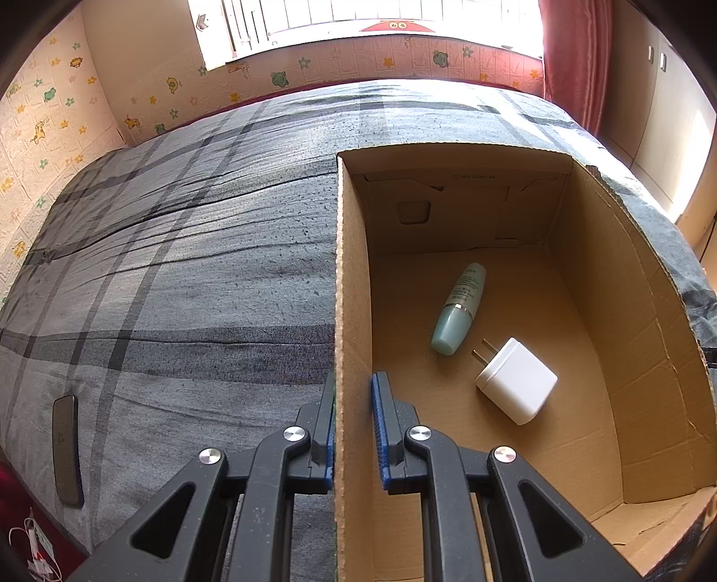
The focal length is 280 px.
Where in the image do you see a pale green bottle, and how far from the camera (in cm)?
(460,309), 19.7 cm

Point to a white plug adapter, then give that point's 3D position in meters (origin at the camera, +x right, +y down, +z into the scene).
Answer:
(518, 381), at (0.109, 0.047, 0.155)

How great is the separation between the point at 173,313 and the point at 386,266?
0.24 metres

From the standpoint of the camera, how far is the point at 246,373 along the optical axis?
214 mm

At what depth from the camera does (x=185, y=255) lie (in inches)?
12.32

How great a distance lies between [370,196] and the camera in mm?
212

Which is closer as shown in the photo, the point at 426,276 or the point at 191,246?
the point at 426,276

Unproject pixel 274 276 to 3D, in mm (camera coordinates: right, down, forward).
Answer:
(-80, -34, 270)

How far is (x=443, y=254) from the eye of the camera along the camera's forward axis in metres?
0.26

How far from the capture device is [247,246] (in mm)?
302

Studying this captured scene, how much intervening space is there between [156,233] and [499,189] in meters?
0.48

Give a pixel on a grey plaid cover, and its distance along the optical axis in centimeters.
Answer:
(179,269), 30.0 centimeters

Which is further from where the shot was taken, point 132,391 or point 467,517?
point 132,391

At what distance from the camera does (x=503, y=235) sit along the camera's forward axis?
0.794 feet

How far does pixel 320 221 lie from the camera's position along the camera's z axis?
305 mm

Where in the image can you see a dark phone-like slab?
(67, 448)

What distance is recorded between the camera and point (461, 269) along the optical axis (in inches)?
9.70

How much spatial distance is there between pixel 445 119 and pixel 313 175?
13.29 inches

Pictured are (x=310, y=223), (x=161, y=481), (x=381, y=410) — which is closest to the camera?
(x=381, y=410)

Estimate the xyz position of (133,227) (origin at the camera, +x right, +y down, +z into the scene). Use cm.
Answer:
(-42.3, -15.9, 38.8)

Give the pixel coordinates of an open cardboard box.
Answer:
(352, 278)

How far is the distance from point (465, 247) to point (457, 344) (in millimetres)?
115
